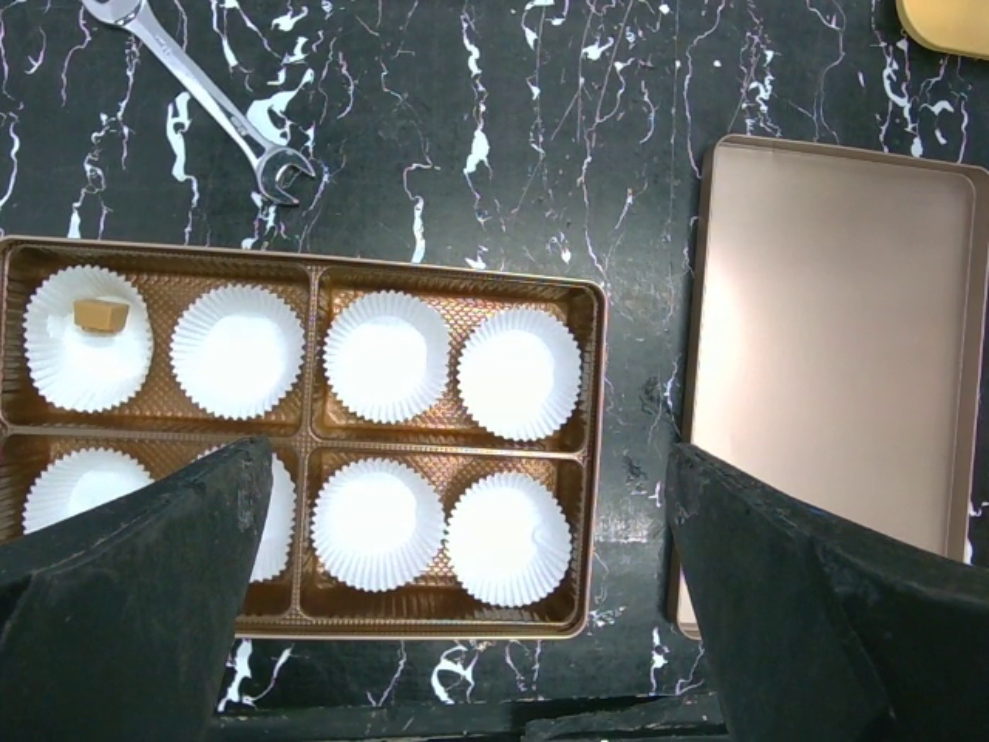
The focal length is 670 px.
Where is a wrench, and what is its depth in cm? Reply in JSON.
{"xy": [268, 161], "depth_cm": 39.7}
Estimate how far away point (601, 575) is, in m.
0.43
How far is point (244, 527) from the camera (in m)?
0.13
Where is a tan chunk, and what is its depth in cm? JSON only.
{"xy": [99, 316], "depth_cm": 36.4}
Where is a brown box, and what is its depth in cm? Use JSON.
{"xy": [299, 606], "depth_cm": 35.7}
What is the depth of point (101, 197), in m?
0.39
